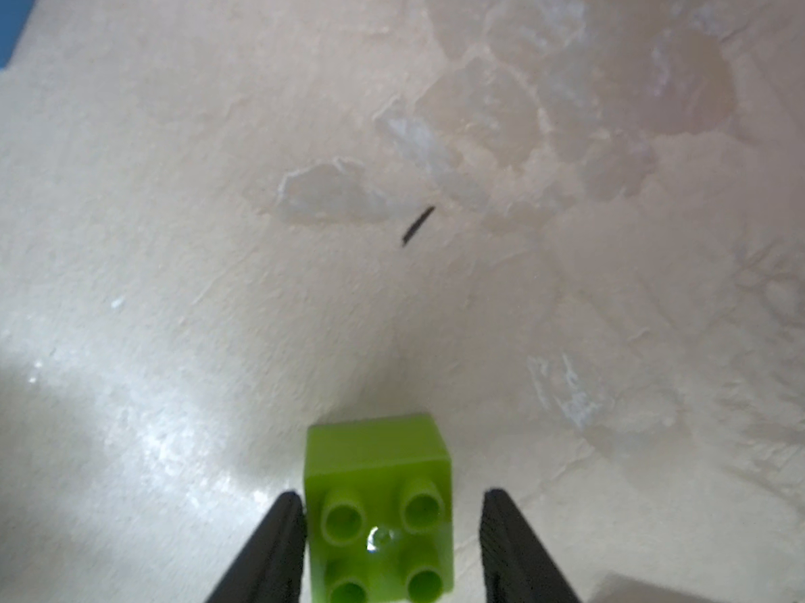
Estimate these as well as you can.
* **wrist image vertical delta from the tool axis to the lime lego brick seen at x=378, y=516 (mm; count up as positive):** 3
